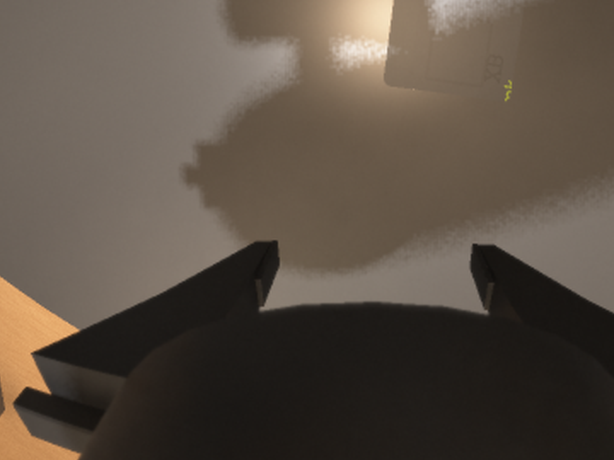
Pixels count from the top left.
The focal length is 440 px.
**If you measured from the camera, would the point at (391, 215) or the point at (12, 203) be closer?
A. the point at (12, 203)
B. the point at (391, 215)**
B

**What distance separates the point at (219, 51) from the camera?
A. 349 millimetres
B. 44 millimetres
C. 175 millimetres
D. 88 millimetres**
C

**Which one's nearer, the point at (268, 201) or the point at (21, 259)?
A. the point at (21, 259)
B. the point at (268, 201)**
B

